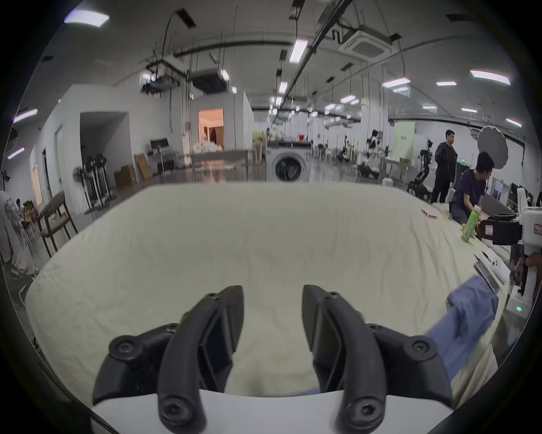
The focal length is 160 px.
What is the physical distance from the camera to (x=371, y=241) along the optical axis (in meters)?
0.429

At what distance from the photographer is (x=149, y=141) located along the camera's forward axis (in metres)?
4.135

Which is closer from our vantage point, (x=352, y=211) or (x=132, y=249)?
(x=132, y=249)

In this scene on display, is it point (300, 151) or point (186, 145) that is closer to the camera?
point (300, 151)

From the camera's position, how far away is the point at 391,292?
257mm

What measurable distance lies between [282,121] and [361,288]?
7904mm

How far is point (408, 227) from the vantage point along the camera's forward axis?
0.500m

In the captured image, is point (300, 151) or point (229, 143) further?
point (229, 143)

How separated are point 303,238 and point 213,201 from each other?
17.03 inches

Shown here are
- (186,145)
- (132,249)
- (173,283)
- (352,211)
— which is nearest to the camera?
(173,283)

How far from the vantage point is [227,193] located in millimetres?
740

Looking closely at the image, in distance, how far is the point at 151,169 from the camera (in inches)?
175.60

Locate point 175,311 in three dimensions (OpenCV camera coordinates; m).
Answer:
(-0.176, 0.173, 0.226)

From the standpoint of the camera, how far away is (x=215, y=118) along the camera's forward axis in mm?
5614

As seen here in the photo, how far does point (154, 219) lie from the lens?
0.537 metres

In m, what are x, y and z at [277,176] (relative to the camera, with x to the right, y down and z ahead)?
(0.071, -0.517, 1.969)

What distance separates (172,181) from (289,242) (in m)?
4.466

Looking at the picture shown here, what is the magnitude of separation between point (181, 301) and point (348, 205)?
689 mm

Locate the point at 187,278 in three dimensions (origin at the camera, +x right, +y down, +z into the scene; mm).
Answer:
(-183, 133, 302)

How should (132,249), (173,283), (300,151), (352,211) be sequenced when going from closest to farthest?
(173,283) → (132,249) → (352,211) → (300,151)

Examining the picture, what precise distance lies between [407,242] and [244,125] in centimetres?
688.1

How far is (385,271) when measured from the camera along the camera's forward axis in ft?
1.031

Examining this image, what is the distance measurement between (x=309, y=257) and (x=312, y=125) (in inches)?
312.90
